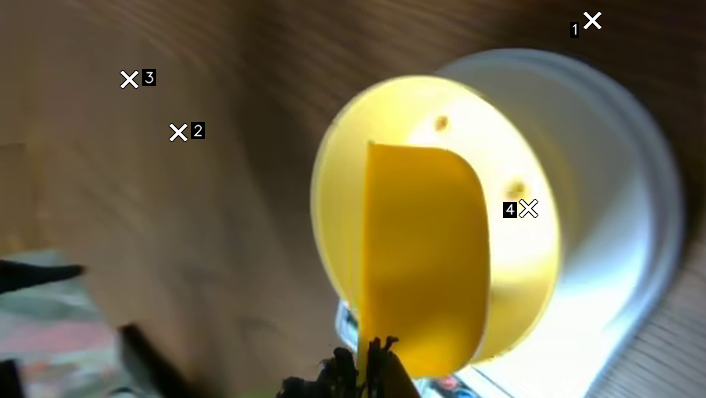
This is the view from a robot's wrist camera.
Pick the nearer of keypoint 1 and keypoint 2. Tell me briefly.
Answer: Keypoint 1 is nearer.
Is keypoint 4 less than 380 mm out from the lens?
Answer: Yes
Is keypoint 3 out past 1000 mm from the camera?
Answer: No
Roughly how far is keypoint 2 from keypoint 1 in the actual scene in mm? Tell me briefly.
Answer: Roughly 380 mm in a straight line.
